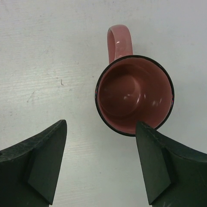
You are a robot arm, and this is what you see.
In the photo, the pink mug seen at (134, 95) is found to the right of the gripper.
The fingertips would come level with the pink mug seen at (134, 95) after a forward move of 11.6 cm.
